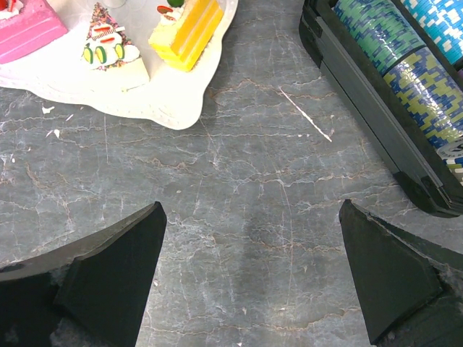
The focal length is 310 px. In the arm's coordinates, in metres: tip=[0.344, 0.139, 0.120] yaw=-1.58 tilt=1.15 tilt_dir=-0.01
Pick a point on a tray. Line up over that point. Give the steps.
Tray: pixel (166, 101)
Going straight down, the gripper lands at: (251, 230)
Offset right in the picture ≈ -0.074 m
Offset up in the picture ≈ 0.107 m
Picture right, in the arm's axes = (cos(yaw), sin(yaw)) = (cos(-1.58), sin(-1.58)) = (-0.009, -1.000)
Picture up, in the arm's axes = (-sin(yaw), cos(yaw)) = (1.000, -0.009)
Move = offset right × picture right + offset up × picture up = -0.074 × (-0.009, -1.000) + 0.107 × (1.000, -0.009) = (0.108, 0.073) m
New position = tip + move = (0.344, 0.139) + (0.108, 0.073) = (0.452, 0.212) m
Length of the move = √(0.108² + 0.073²) = 0.130 m
Lined up before moving (within 0.02 m)? 0.130 ≥ 0.02, so no
